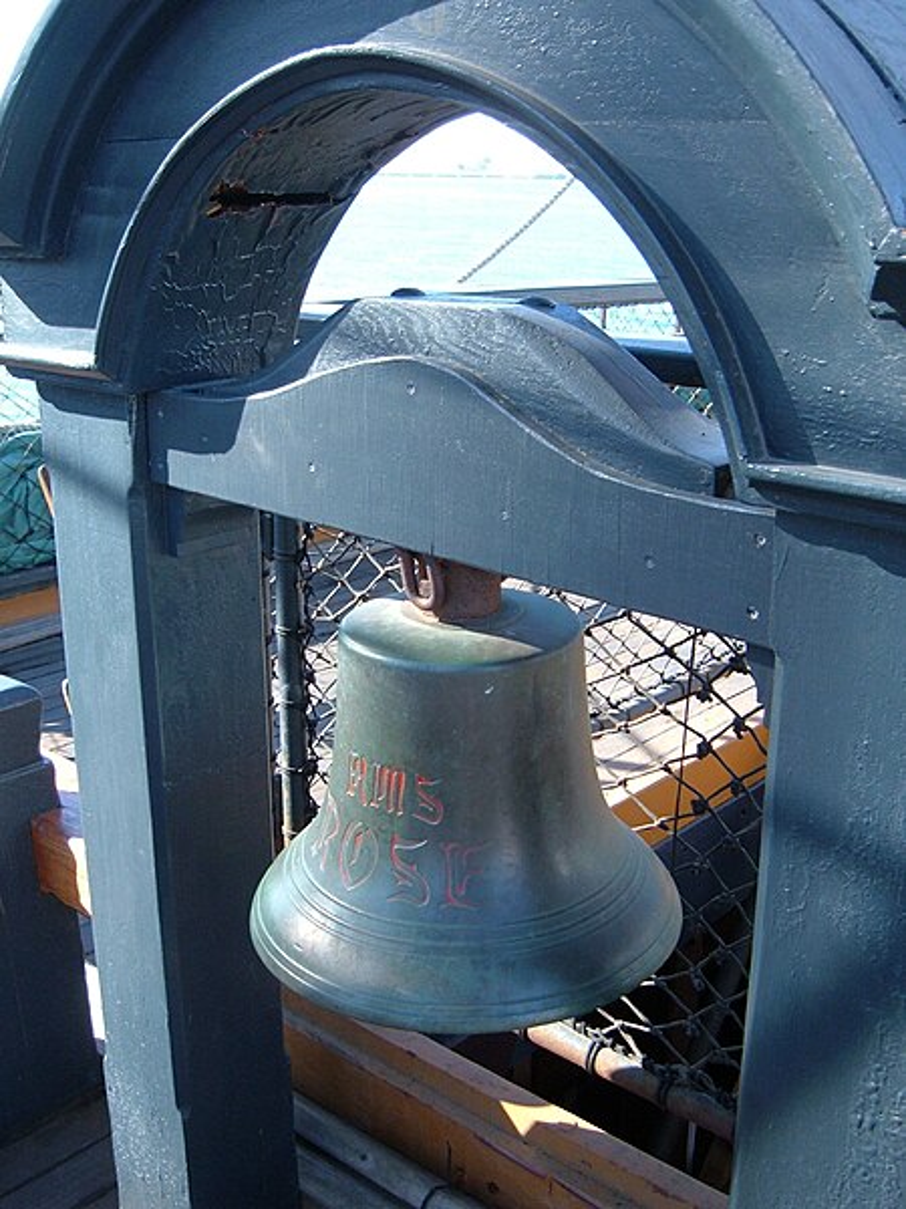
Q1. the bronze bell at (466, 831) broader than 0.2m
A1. Yes

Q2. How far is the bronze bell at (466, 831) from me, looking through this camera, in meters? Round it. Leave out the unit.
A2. 1.6

